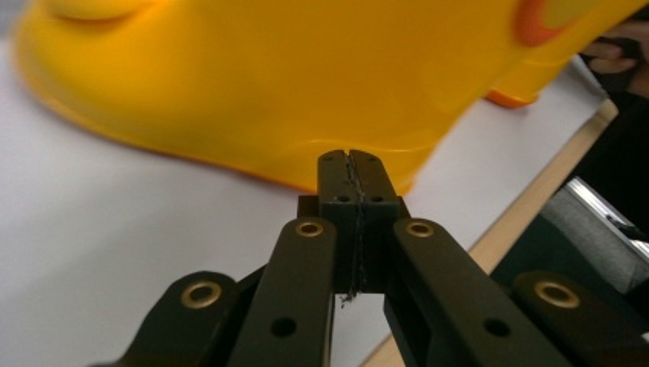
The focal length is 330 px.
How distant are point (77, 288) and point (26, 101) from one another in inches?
3.82

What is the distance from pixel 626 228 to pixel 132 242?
1.747 metres

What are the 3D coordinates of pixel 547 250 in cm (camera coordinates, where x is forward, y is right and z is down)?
(31.3, 21.1, 6.3)

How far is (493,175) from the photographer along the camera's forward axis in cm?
24.5

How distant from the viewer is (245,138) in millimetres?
169

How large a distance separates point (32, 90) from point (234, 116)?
0.097 meters

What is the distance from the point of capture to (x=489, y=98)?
11.85 inches

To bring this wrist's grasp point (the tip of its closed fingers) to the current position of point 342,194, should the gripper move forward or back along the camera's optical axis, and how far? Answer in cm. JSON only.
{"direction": "back", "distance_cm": 1.9}

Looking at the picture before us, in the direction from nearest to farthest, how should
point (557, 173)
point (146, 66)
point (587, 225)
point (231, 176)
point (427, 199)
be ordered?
point (146, 66), point (231, 176), point (427, 199), point (557, 173), point (587, 225)

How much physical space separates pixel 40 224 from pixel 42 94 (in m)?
0.068

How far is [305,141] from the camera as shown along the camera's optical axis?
173 millimetres

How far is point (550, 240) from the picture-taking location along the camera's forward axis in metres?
0.327

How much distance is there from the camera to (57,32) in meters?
0.145

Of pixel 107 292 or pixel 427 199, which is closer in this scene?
pixel 107 292

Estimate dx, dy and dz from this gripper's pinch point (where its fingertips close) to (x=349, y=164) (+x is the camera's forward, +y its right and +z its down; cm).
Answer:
(0.7, 0.4, -0.2)

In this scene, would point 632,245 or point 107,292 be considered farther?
point 632,245

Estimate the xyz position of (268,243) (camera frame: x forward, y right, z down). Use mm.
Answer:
(158, -27, 29)

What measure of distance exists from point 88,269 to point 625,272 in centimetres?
161.2

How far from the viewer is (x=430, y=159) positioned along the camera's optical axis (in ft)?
0.756

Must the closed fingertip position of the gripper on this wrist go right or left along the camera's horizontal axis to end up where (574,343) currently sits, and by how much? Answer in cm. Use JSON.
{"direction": "right", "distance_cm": 3.2}

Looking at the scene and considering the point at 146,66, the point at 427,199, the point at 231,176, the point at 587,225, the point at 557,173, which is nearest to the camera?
the point at 146,66

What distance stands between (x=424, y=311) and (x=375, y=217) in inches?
1.13

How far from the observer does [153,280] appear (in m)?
0.133

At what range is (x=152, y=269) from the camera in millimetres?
135

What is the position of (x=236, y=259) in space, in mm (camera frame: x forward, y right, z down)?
(149, -39, 34)

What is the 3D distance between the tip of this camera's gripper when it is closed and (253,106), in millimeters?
74

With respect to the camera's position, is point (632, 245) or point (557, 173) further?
point (632, 245)
